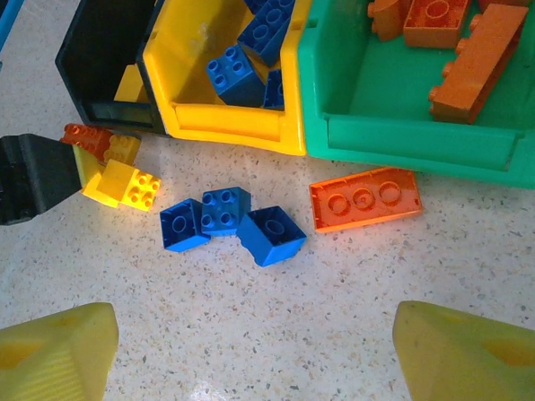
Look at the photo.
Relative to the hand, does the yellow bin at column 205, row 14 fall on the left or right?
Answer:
I'd say left.
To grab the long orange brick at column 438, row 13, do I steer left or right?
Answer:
Right, as far as I can tell.
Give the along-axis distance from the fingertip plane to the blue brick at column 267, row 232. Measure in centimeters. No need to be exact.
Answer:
12cm or so.
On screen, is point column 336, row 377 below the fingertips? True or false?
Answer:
True.
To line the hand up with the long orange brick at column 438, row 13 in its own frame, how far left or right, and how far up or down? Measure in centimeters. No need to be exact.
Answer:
Move the gripper 12cm right and 8cm up.
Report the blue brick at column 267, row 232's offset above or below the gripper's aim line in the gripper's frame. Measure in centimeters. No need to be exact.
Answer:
Shift 5cm down.
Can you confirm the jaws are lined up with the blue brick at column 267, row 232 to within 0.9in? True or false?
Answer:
false
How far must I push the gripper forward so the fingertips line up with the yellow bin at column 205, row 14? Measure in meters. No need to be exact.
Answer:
0.24m ahead.
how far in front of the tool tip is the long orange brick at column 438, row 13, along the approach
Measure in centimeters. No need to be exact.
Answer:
I'd say 18cm.
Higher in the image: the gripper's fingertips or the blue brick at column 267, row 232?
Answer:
In the image, the blue brick at column 267, row 232 appears higher than the gripper's fingertips.
